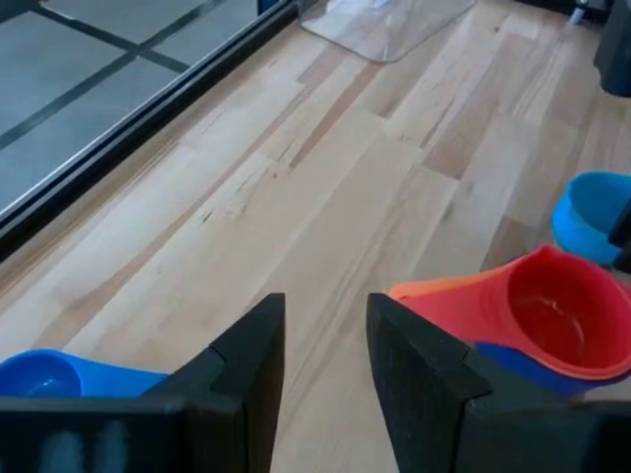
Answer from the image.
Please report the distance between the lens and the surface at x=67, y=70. Somewhere near 189.0 cm.
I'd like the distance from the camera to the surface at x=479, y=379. Roughly 6.5 cm from the viewpoint.
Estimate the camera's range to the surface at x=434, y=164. Approximately 40.3 cm.
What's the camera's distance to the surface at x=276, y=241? 34.3 cm or so.
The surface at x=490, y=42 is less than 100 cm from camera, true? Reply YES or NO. YES
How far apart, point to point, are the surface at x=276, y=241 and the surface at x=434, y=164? Approximately 17.0 cm.
